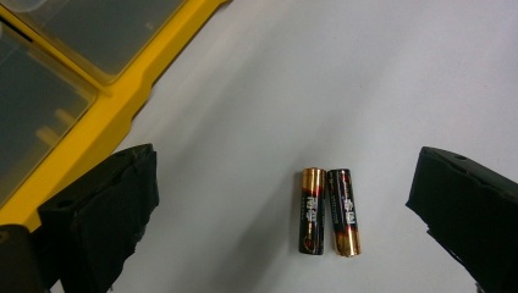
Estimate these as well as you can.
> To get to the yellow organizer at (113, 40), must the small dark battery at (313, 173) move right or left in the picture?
left
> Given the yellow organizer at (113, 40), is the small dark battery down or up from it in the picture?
down
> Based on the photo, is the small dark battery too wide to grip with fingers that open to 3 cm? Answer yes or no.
no
